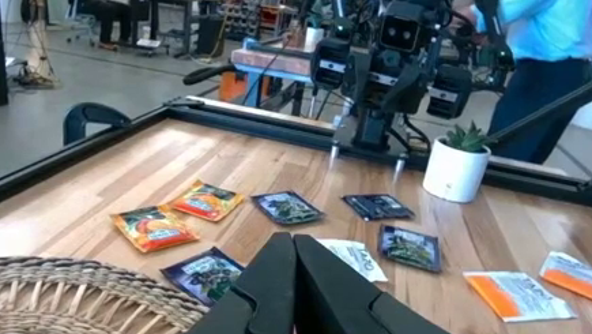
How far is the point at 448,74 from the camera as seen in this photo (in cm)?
54.1

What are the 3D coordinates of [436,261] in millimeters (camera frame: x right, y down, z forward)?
(146, 99, 473)

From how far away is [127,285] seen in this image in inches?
13.47

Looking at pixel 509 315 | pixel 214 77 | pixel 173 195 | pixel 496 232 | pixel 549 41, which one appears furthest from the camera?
pixel 214 77

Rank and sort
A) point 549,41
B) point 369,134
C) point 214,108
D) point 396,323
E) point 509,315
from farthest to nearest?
point 549,41 → point 214,108 → point 369,134 → point 509,315 → point 396,323

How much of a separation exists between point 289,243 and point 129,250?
342mm

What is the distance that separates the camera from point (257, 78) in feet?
6.164

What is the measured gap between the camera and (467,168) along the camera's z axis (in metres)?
0.633

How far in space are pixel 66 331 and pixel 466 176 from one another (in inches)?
21.14

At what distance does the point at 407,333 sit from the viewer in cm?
6.2

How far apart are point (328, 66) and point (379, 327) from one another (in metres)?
0.538

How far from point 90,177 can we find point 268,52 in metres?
1.473

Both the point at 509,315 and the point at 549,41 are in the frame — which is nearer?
the point at 509,315

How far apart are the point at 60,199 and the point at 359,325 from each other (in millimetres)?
478

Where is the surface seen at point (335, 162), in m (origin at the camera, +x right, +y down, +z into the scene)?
(0.062, -0.006, 0.719)

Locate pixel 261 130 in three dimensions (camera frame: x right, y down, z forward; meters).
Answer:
(-0.062, -0.065, 0.784)

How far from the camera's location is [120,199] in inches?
19.00

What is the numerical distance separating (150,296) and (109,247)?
0.089 metres

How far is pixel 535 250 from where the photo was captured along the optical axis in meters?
0.540

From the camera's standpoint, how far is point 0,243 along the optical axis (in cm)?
37.3

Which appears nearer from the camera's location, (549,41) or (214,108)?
(214,108)

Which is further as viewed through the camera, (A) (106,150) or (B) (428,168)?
(B) (428,168)

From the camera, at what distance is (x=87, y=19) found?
4.784 metres
